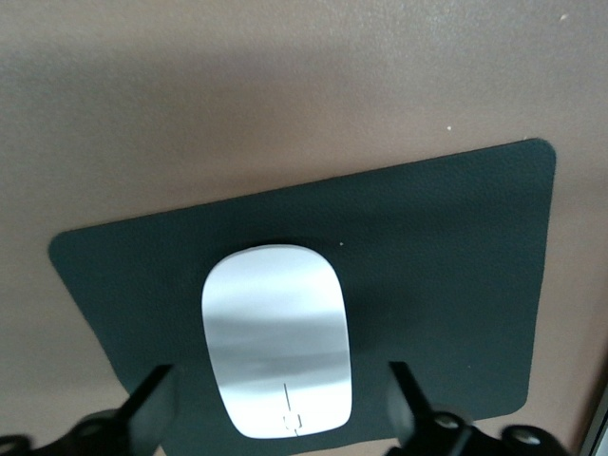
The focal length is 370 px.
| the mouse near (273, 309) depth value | 6in |
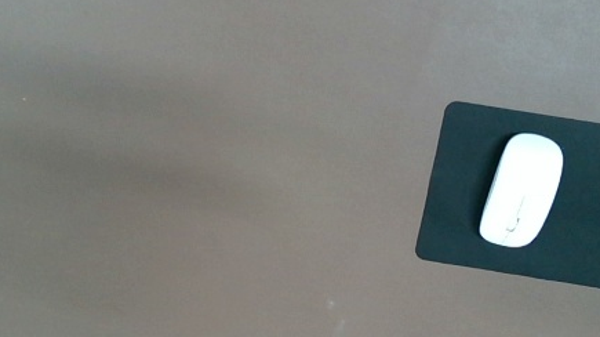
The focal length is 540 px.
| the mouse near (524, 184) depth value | 20in |
